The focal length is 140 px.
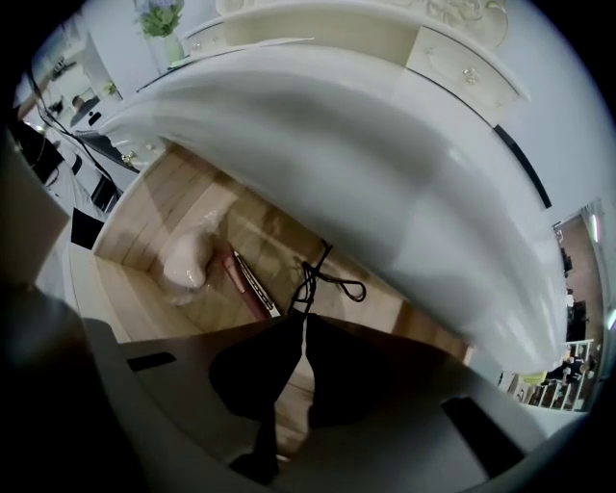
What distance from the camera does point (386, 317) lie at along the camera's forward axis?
0.430ft

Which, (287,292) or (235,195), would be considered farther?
(235,195)

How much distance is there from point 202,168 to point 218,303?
0.155 metres

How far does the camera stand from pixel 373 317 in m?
0.131

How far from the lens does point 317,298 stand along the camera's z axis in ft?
0.446

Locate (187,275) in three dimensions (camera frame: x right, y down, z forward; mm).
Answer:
(-112, 28, 108)

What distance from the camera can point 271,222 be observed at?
5.92 inches

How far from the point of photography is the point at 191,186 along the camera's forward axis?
0.445 feet

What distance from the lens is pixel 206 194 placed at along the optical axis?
15.3 centimetres

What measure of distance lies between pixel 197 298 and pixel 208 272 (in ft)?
0.100

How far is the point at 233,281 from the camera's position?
5.06 inches

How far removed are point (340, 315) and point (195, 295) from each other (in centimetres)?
14.7

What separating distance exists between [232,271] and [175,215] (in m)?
0.099

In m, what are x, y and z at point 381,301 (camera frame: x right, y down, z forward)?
(0.074, 0.059, 0.136)

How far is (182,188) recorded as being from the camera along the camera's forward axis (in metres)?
0.128

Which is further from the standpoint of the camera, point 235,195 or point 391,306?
point 235,195
